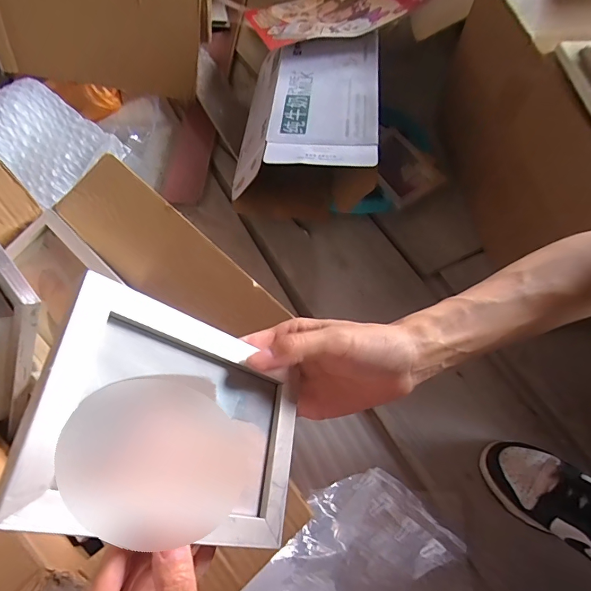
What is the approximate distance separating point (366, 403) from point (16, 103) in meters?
0.81

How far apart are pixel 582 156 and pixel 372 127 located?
0.30 metres

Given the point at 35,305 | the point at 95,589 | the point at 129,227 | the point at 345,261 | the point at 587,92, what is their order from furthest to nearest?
the point at 345,261 → the point at 587,92 → the point at 129,227 → the point at 35,305 → the point at 95,589

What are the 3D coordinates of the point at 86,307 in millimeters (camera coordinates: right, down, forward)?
(-99, 6, 188)

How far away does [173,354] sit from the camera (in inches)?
8.64

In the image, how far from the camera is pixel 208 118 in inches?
34.82

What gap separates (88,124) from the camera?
2.511 ft

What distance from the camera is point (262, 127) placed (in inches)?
28.59

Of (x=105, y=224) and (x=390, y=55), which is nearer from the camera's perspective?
(x=105, y=224)

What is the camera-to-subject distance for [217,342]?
236mm

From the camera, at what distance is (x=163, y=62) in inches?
34.17

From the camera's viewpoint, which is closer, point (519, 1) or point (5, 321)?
point (5, 321)

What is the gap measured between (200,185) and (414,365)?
646mm

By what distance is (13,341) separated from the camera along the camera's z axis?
35.8 centimetres

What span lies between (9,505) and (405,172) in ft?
2.51

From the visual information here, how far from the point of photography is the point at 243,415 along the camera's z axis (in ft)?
0.80

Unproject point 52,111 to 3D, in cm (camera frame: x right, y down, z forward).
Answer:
(-44.9, -33.5, 75.9)

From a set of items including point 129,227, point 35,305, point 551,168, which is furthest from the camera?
point 551,168

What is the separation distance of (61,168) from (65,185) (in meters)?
0.03

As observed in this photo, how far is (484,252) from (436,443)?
1.176ft

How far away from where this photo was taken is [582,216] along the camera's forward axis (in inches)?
21.84

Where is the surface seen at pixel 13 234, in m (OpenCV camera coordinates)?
(-0.321, -0.068, 0.454)
